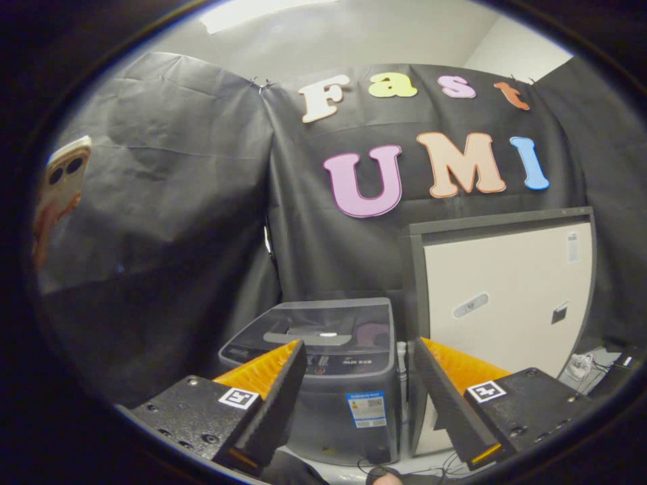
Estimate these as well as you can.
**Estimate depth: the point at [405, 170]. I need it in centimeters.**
39.7 cm

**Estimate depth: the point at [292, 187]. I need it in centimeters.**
46.2 cm

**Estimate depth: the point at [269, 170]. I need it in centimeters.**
47.4 cm

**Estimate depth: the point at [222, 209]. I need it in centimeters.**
43.3 cm

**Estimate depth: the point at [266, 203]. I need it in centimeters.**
48.8 cm

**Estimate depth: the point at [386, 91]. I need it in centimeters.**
38.3 cm

